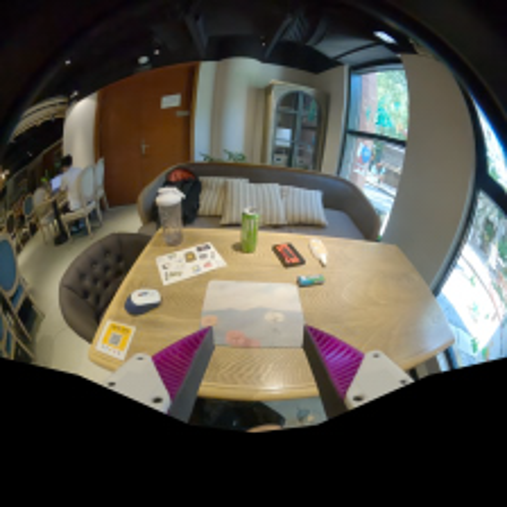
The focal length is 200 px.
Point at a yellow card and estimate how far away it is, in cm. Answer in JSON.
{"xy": [114, 340], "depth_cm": 36.4}
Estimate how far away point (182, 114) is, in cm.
237.2
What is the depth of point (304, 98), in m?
2.061
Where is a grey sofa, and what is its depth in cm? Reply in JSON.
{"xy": [265, 175], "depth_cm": 163.5}
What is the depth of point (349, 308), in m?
0.511
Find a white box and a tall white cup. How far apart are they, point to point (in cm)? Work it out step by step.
White box: at (254, 311), depth ≈ 49.6 cm
Tall white cup: at (168, 213), depth ≈ 63.2 cm
Gap in the image plane ≈ 41.1 cm
Depth gap = 63.2 − 49.6 = 13.6 cm
Straight-line distance = √(gap in the image plane² + depth gap²) = √(41.1² + 13.6²) = 43.3 cm
